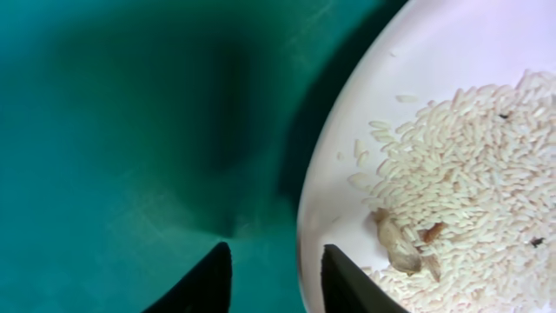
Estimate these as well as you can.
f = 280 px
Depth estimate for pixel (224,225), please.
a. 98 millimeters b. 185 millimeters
a. 98 millimeters
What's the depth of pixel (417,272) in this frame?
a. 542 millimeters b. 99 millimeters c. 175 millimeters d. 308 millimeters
b. 99 millimeters
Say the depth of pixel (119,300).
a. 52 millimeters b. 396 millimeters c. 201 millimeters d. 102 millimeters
d. 102 millimeters
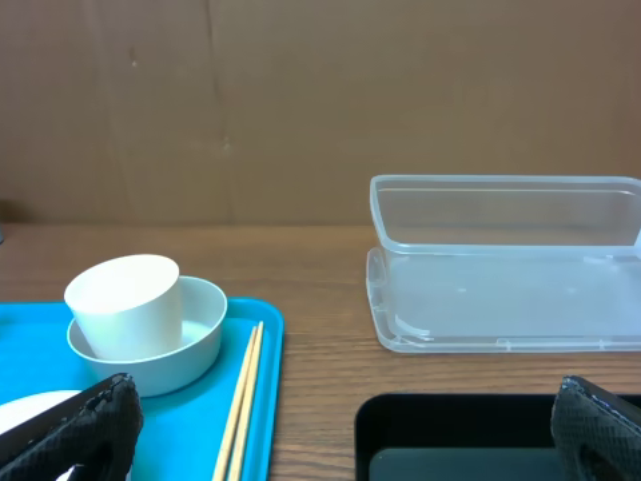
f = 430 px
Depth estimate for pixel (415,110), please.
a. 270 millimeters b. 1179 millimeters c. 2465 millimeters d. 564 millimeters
d. 564 millimeters
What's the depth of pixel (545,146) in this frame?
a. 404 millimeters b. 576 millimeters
b. 576 millimeters
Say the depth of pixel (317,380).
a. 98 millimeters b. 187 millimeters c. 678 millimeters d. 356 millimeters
d. 356 millimeters
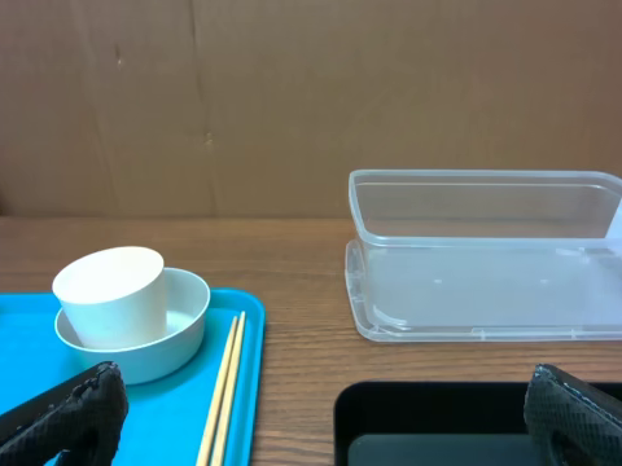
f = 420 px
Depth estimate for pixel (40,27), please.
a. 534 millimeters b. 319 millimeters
a. 534 millimeters
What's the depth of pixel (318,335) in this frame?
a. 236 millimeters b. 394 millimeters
b. 394 millimeters
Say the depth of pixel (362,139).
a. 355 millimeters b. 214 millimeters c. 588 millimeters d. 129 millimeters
c. 588 millimeters
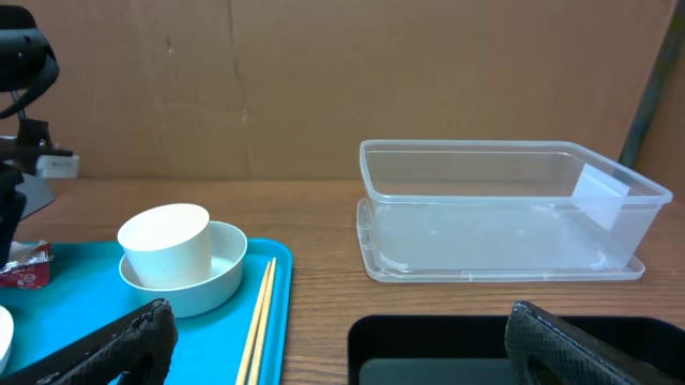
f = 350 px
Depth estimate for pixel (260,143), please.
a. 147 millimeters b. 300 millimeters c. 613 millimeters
c. 613 millimeters
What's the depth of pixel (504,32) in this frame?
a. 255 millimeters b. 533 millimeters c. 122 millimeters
b. 533 millimeters
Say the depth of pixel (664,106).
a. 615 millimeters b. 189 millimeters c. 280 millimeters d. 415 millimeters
a. 615 millimeters
